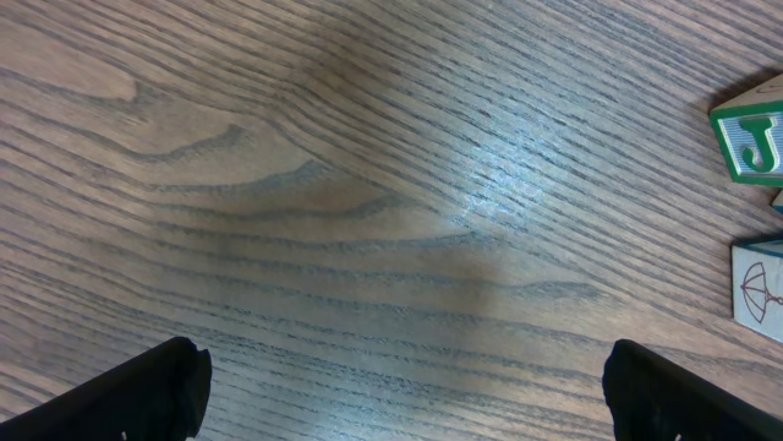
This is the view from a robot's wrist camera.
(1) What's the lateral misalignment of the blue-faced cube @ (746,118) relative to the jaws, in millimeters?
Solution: right: 114 mm
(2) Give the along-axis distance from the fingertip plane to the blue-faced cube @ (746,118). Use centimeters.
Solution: 5.8 cm
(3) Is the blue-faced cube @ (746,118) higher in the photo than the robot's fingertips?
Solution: yes
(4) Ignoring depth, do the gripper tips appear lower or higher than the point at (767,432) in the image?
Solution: higher
